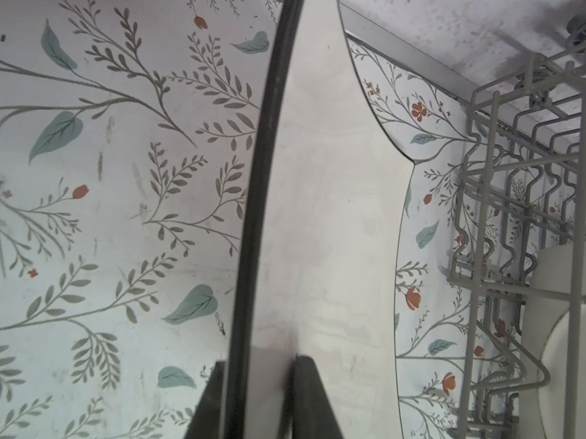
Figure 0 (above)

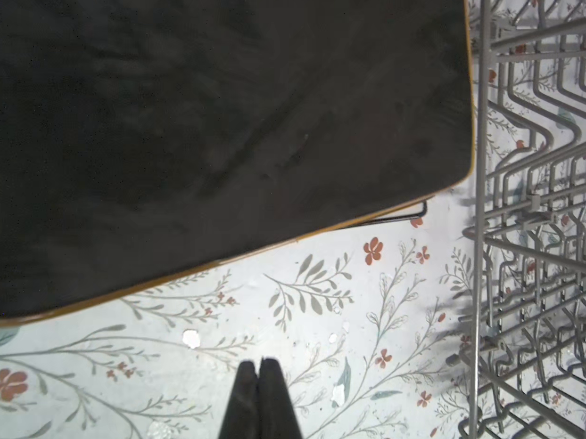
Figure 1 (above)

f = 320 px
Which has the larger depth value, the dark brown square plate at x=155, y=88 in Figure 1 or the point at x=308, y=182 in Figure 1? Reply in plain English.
It would be the point at x=308, y=182 in Figure 1.
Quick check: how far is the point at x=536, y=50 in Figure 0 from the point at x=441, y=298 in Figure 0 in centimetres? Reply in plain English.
About 22.2 cm, straight-line.
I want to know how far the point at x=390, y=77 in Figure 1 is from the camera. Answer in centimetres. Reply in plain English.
It's 13.1 cm away.
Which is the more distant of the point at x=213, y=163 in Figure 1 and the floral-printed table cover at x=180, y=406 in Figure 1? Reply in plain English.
The floral-printed table cover at x=180, y=406 in Figure 1 is deeper.
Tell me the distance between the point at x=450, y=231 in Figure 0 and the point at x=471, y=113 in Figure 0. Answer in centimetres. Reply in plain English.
Around 10.5 cm.
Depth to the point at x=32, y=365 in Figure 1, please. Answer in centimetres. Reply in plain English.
Roughly 14.3 cm.
